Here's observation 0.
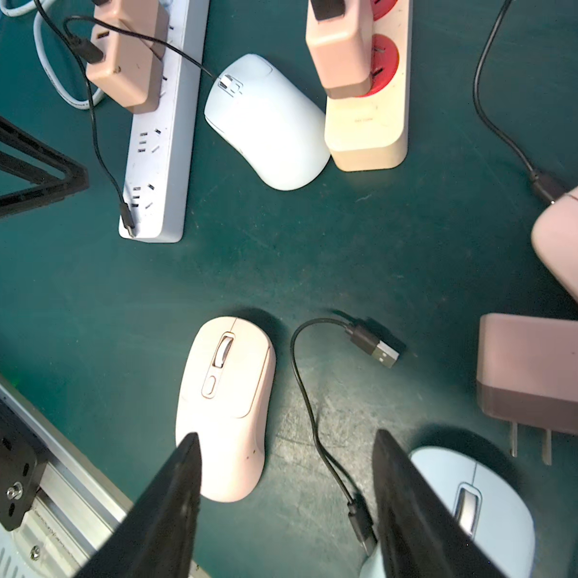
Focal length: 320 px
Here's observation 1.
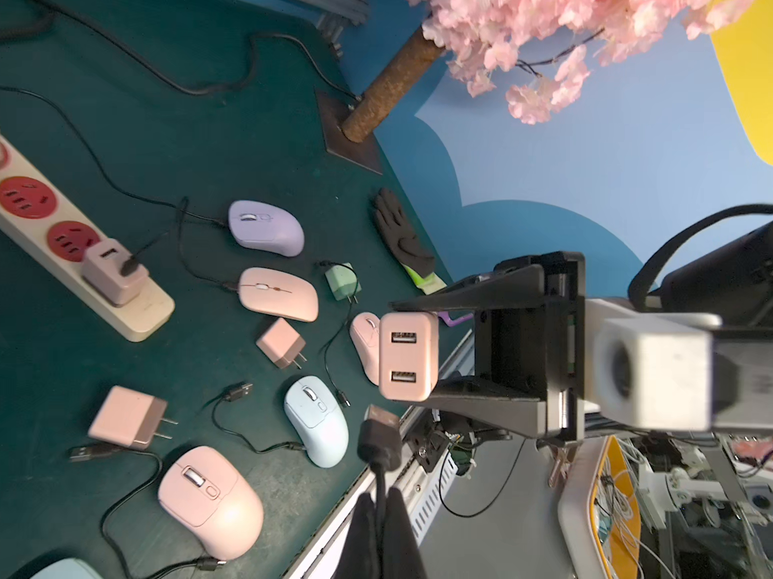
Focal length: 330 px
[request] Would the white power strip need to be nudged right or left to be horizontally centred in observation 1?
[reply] right
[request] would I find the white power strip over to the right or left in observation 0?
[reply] left
